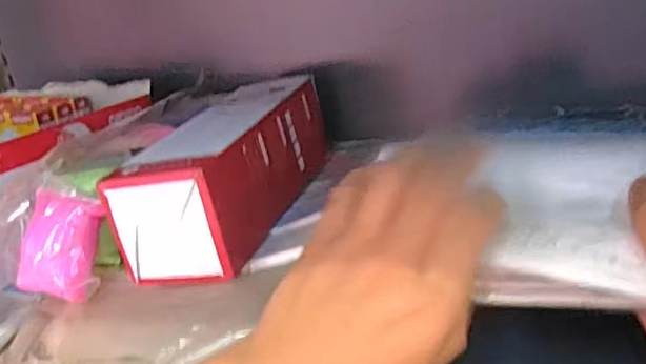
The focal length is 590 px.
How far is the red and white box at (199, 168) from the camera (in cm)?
42.7
